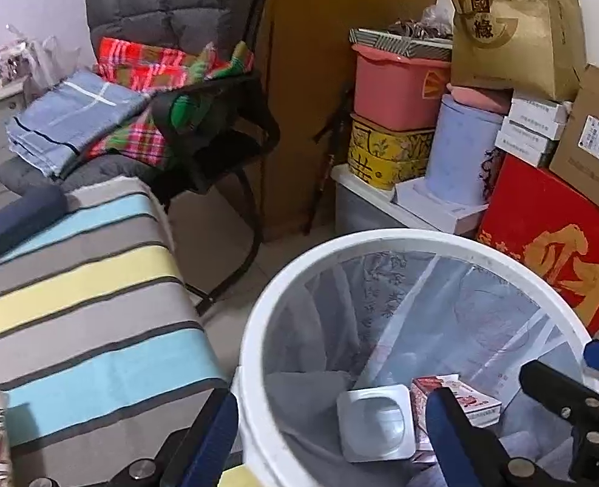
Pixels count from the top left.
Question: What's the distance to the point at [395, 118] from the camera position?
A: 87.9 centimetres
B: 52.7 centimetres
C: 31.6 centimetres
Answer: A

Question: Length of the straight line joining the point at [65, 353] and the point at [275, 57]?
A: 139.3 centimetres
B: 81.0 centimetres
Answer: B

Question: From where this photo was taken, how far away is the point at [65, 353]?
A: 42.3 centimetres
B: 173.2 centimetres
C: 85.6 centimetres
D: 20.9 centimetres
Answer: D

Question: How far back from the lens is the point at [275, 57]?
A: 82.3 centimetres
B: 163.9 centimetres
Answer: A

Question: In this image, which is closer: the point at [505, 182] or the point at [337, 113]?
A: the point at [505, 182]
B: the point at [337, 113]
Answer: A

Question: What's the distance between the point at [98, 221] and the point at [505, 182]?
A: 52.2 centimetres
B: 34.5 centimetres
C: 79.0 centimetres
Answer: C

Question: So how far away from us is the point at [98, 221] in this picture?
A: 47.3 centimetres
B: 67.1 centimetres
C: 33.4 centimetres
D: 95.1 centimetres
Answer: C

